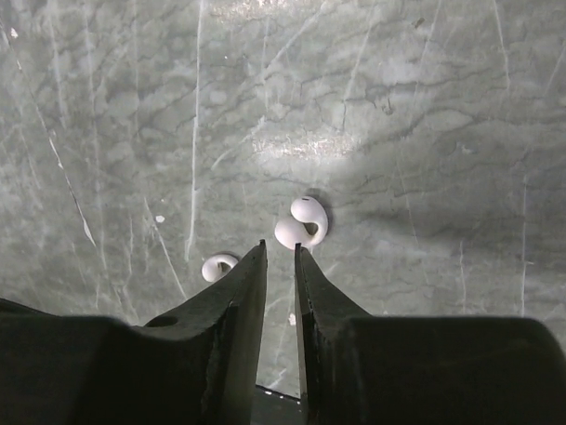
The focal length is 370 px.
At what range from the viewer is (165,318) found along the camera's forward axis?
7.6cm

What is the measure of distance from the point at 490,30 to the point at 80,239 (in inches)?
11.99

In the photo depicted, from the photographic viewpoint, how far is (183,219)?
8.95 inches

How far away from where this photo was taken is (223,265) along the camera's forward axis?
0.740 feet

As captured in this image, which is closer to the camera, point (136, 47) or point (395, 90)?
point (395, 90)

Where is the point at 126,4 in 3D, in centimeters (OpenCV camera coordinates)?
(-7.6, -10.1, 17.7)

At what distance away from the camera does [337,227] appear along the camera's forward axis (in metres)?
0.177

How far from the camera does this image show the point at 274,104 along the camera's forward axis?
16.4cm

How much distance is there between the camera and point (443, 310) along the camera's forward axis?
0.556 feet

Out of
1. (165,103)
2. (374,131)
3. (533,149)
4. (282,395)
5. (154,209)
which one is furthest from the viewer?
(282,395)

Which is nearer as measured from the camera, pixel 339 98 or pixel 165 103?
pixel 339 98

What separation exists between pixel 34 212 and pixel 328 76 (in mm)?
288

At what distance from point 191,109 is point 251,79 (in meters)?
0.040

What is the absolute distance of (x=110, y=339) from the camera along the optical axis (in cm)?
3.3

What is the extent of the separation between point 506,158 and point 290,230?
0.096 metres

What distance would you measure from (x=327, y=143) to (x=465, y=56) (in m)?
0.062

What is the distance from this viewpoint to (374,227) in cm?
16.8

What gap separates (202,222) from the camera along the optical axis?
0.221 meters

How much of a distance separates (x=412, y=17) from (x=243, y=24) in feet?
0.229

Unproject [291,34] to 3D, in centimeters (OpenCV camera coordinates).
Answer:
(0.3, -7.2, 14.6)

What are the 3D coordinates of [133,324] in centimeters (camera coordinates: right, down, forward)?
(-12.9, 9.6, 31.9)

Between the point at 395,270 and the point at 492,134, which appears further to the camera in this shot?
the point at 395,270

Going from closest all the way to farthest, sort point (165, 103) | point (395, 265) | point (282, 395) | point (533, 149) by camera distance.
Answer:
point (533, 149) < point (395, 265) < point (165, 103) < point (282, 395)
